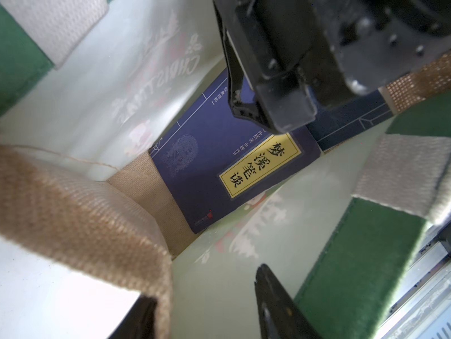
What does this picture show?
A black gripper reaches into an open bag with a pale lining, where a dark blue item with Chinese characters on it lies at the bottom.

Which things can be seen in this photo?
Dark blue book or box, bag, black gripper, straps

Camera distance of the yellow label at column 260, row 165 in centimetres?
It's 23.4 cm away.

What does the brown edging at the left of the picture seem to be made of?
It seems to be made of a coarse woven fabric, like burlap.

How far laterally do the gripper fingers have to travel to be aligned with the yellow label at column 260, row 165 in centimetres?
Best guess: 6.0 cm to the right.

